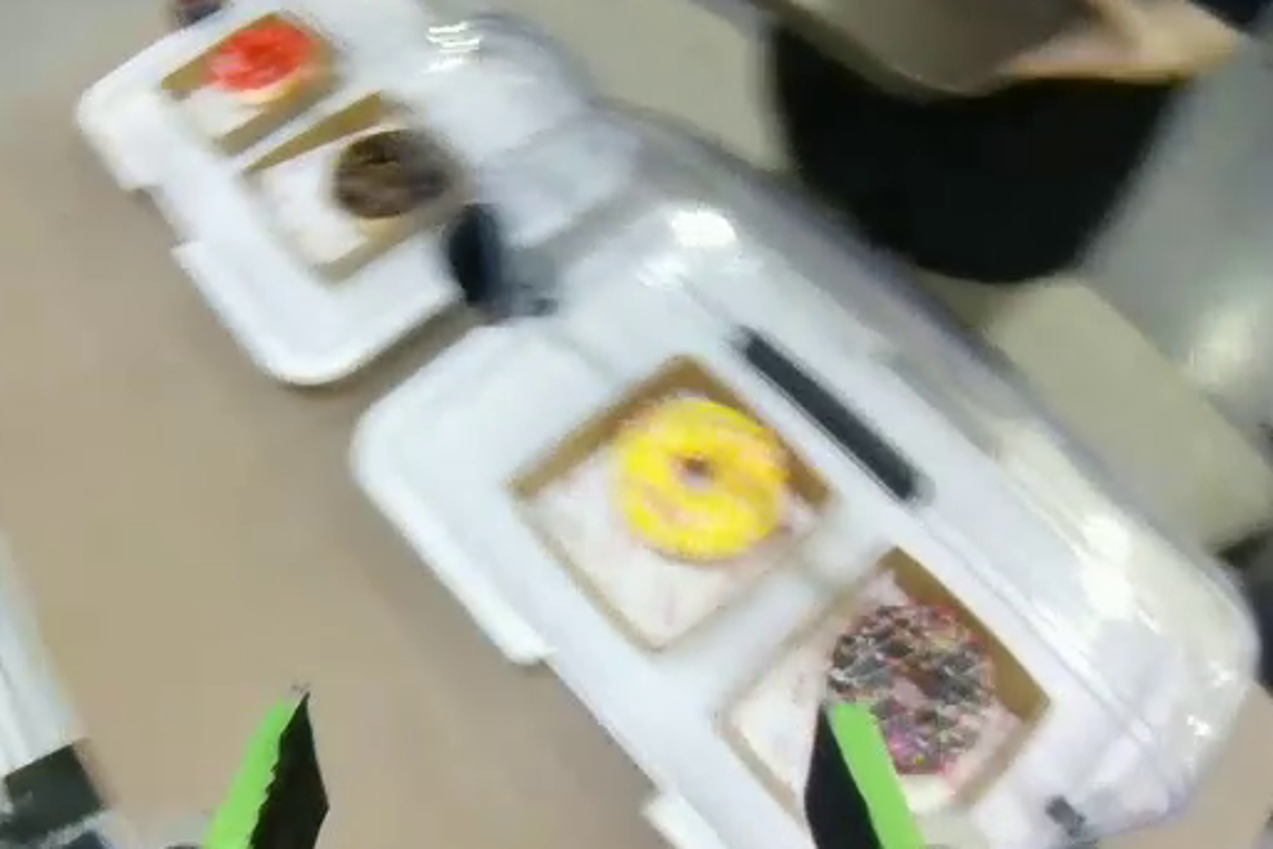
<question>How far away does the yellow donut @ (703, 472) sit from the point where this was shot?
A. 0.498 meters
B. 0.318 meters</question>
<answer>A</answer>
<question>Before I do anything, I need to know how wide the yellow donut @ (703, 472) is.
A. 0.094 meters
B. 0.144 meters</question>
<answer>A</answer>
<question>If I drew a straight line from the yellow donut @ (703, 472) to the chocolate donut @ (395, 172), how long would it be?
A. 0.318 meters
B. 1.530 meters
C. 0.698 meters</question>
<answer>A</answer>
<question>distance from camera to the chocolate donut @ (395, 172)?
A. 0.196 meters
B. 0.351 meters
C. 0.627 meters</question>
<answer>C</answer>
